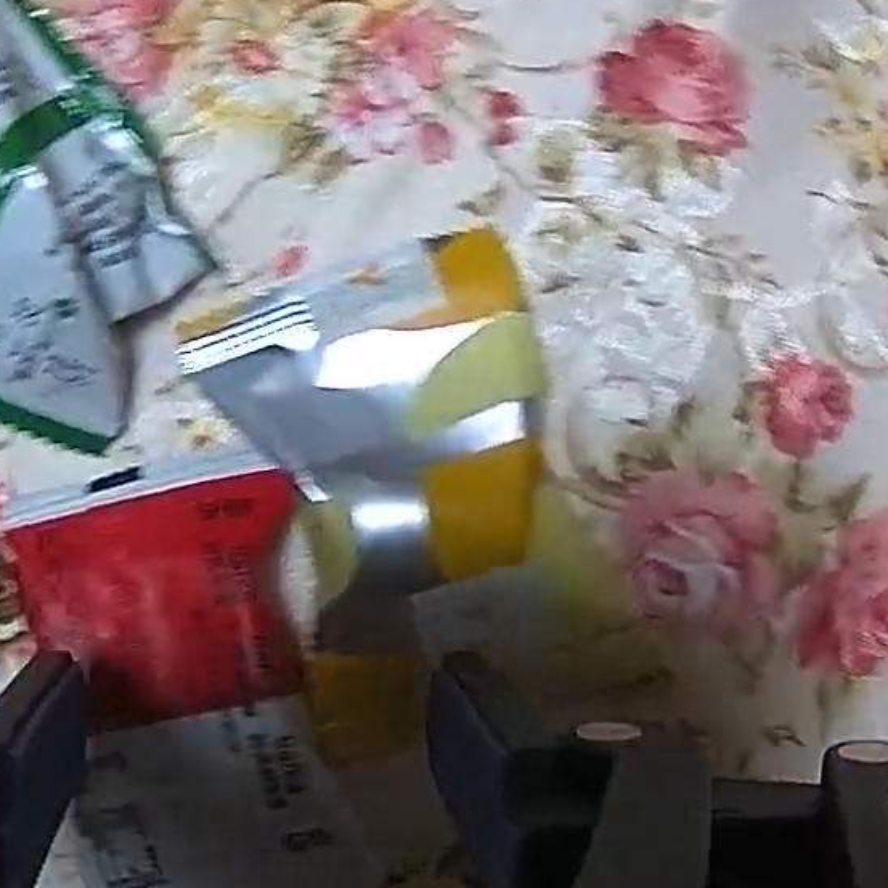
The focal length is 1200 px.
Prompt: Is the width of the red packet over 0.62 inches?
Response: yes

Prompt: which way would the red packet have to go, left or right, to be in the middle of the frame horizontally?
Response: right

